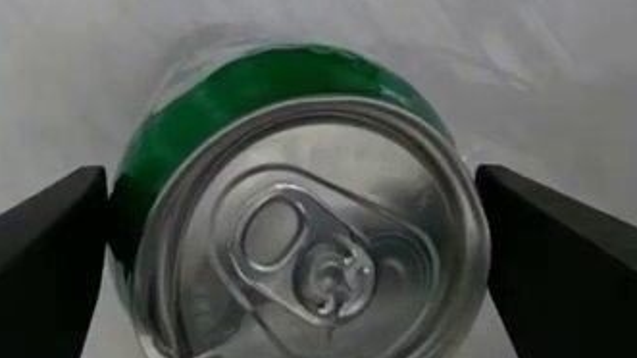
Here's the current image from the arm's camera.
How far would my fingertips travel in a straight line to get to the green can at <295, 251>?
13 mm.
